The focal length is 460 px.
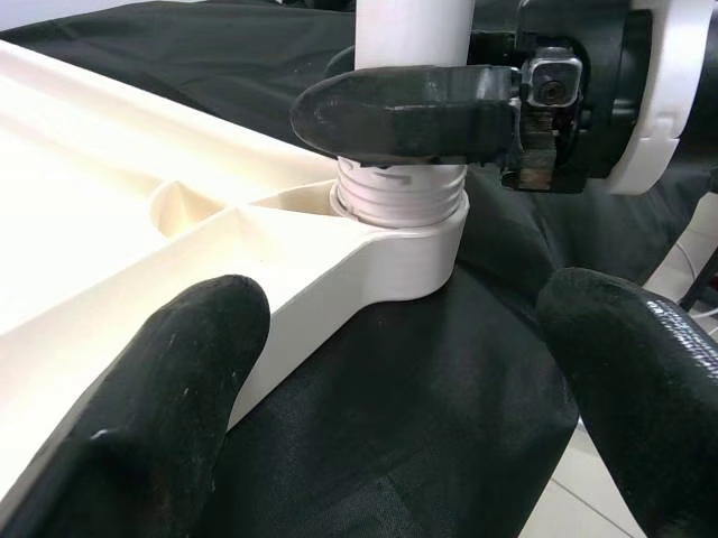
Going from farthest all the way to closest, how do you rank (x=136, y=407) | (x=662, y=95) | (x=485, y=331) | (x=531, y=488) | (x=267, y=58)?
(x=267, y=58) > (x=485, y=331) > (x=531, y=488) > (x=662, y=95) > (x=136, y=407)

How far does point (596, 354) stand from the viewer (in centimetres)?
7.8

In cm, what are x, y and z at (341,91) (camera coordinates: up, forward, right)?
(4.9, 12.5, -0.6)

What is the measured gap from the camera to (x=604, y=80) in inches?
4.43

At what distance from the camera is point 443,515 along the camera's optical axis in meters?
0.12

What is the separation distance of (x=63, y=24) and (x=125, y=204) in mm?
326

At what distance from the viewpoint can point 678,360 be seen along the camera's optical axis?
0.06 metres

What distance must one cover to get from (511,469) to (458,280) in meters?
0.08

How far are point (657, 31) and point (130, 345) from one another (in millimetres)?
131

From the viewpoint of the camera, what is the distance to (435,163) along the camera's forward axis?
13.1 cm

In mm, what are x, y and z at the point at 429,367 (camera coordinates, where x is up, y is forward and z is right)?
(-33, 153, 22)

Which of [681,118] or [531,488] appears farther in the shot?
[531,488]

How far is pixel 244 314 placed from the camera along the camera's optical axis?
3.44 inches

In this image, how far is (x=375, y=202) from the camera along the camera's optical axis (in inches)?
6.12

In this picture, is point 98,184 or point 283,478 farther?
point 98,184

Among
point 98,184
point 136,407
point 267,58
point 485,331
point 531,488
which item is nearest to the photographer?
point 136,407

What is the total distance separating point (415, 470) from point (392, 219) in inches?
3.16

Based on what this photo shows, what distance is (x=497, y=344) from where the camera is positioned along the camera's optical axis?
16.0 centimetres

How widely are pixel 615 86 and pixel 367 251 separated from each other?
8.7 centimetres

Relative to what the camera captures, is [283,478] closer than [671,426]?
No

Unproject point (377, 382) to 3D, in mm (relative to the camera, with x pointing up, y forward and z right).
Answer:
(-37, 149, 5)

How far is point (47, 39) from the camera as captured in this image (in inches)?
15.10

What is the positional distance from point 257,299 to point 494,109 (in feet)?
0.25
